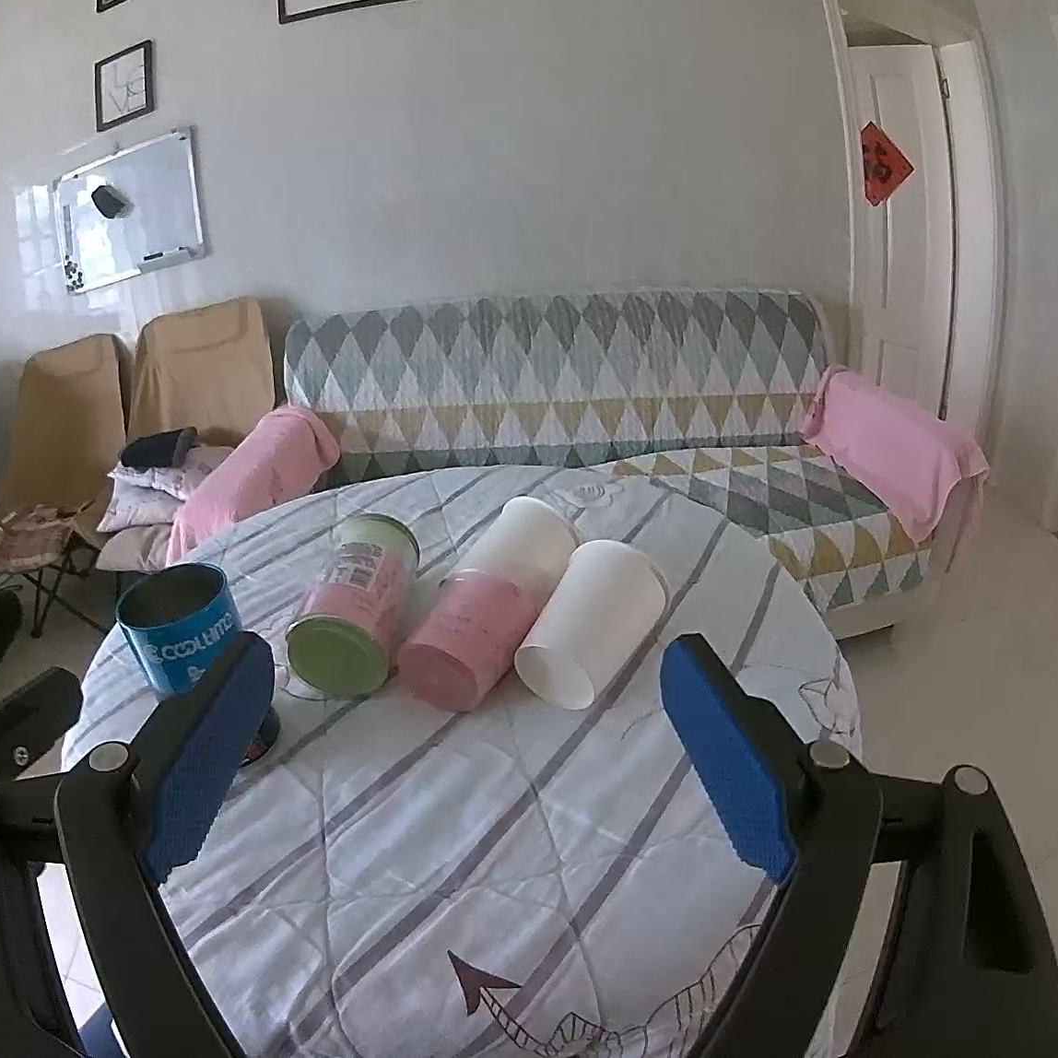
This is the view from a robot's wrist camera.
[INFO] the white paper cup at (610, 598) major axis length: 104mm
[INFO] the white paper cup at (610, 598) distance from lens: 312mm
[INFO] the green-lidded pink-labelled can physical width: 56mm
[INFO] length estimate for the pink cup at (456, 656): 87mm
